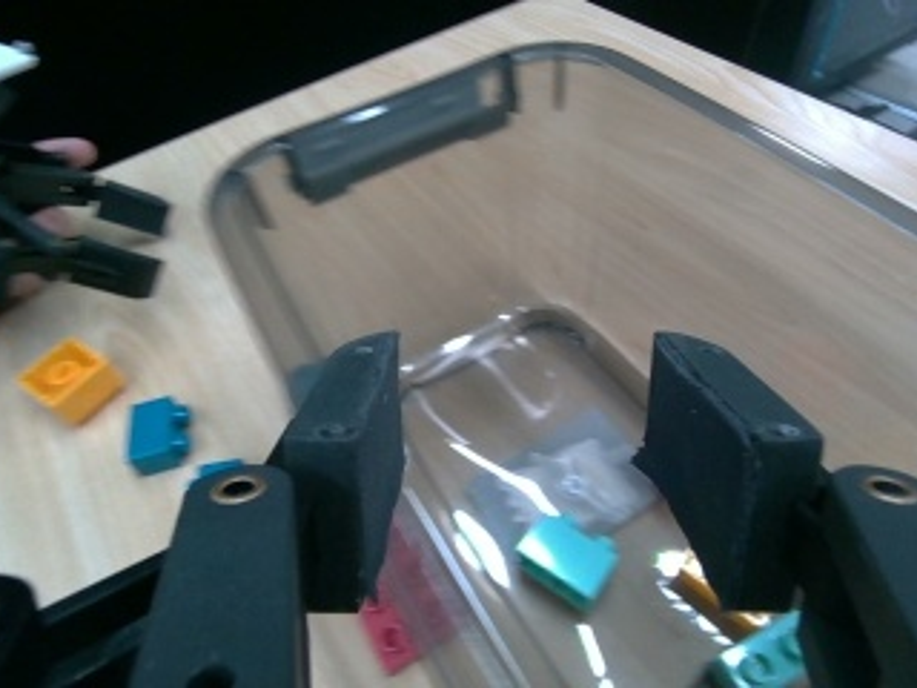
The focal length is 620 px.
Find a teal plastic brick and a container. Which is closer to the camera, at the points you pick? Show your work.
Teal plastic brick: at (563, 560), depth ≈ 22.7 cm
Container: at (789, 233), depth ≈ 20.1 cm
Compare the depths: 20.1 < 22.7
Answer: container
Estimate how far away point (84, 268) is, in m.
0.301
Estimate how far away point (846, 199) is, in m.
0.178
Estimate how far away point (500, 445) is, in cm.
27.5
